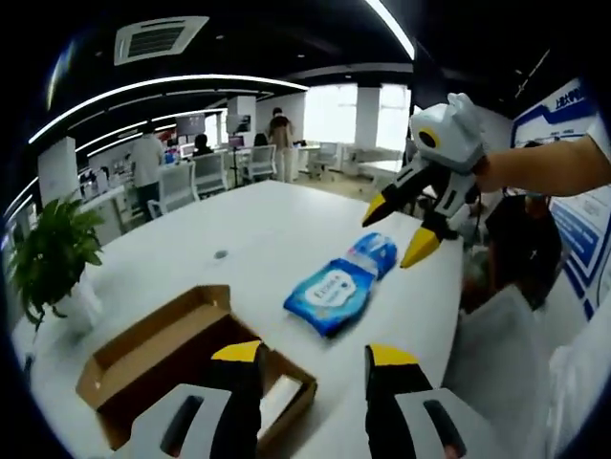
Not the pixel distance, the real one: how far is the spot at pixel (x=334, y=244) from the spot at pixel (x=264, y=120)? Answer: As the crow flies, the spot at pixel (x=334, y=244) to the spot at pixel (x=264, y=120) is 681.4 cm.
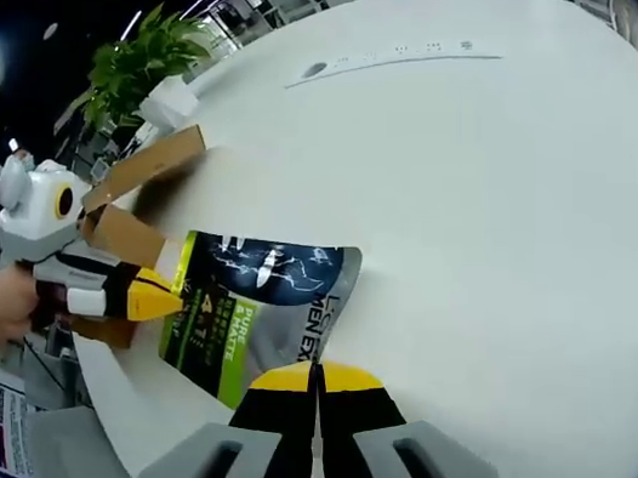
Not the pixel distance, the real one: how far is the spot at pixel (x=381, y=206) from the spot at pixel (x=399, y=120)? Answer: As the crow flies, the spot at pixel (x=381, y=206) to the spot at pixel (x=399, y=120) is 8.8 cm.
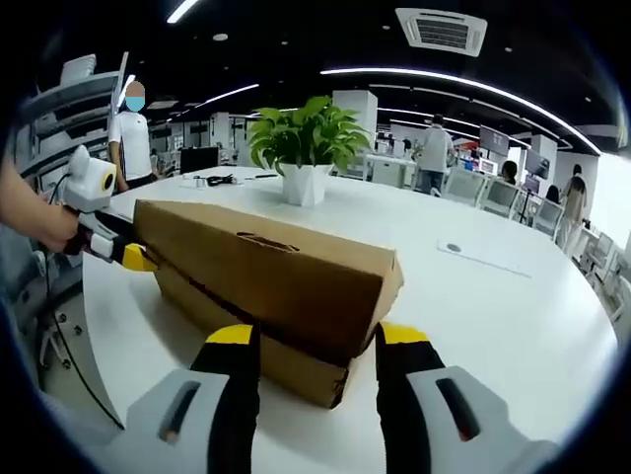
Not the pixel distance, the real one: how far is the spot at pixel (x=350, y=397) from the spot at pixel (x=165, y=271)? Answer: As the crow flies, the spot at pixel (x=350, y=397) to the spot at pixel (x=165, y=271) is 23.5 cm.
